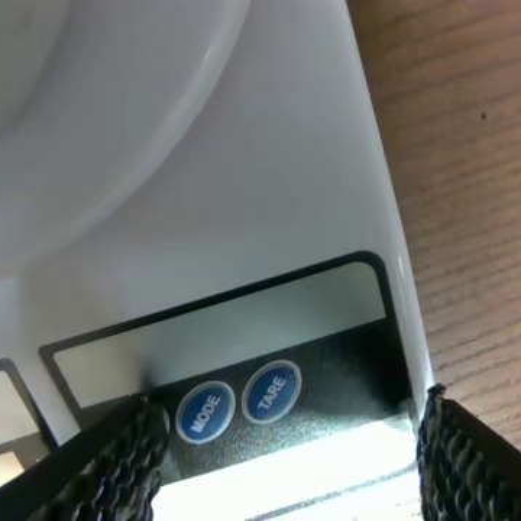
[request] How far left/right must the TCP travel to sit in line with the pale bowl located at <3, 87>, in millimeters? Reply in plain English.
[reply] Estimate: 39 millimetres to the left.
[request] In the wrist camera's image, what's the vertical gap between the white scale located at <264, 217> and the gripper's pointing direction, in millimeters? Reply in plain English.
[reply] Just 41 millimetres up.
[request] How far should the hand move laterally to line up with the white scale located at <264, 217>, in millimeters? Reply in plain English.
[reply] Should be 5 millimetres to the left.
